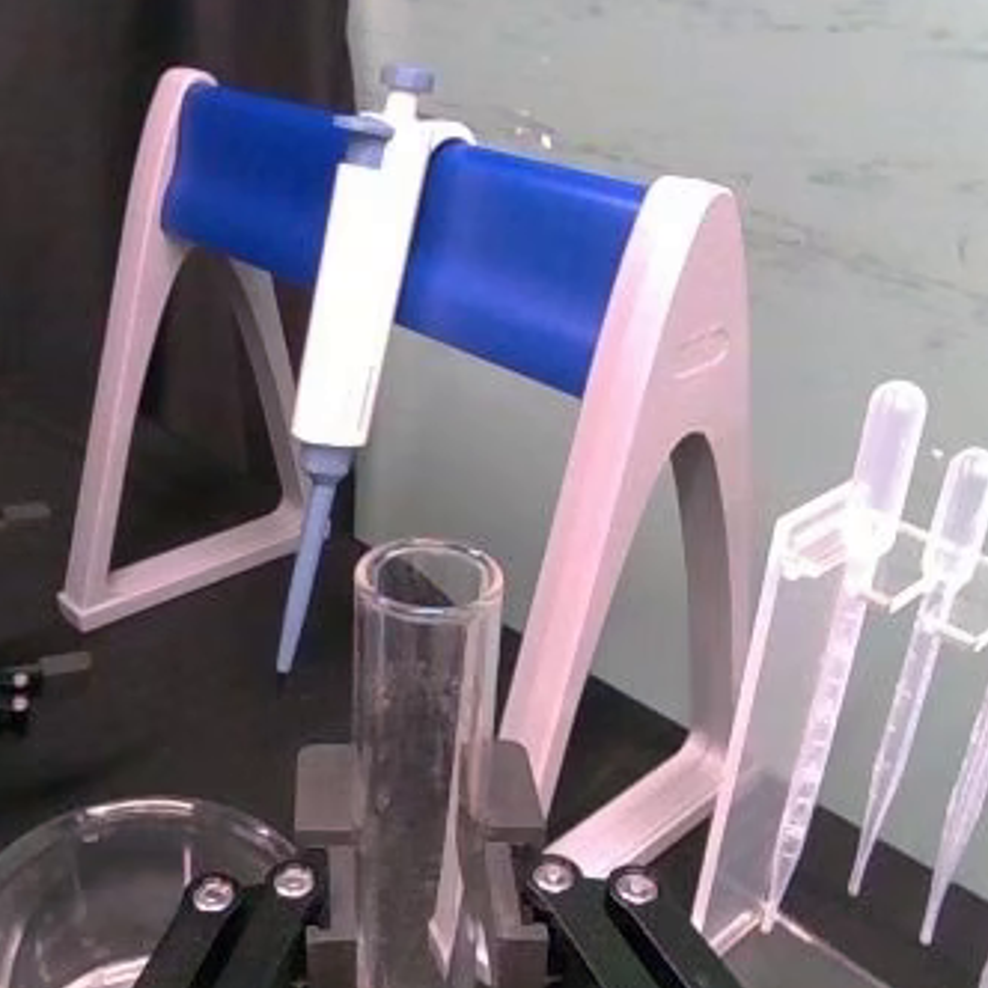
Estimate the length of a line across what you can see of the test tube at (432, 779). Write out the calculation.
Real span ≈ 1.5 cm
Endpoints: (363, 778), (485, 781)
Span in the image = √((485 − 363)² + (781 − 778)²) = 122 px
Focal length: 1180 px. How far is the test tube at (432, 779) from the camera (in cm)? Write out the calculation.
Depth = focal length × real span / span in the image = 1180 × 1.5 / 122 = 14.5 cm
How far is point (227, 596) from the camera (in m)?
0.64
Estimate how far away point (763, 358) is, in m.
0.78
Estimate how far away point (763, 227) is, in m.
0.75
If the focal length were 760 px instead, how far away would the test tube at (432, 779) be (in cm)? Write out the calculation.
Depth = focal length × real span / span in the image = 760 × 1.5 / 122 = 9.3 cm
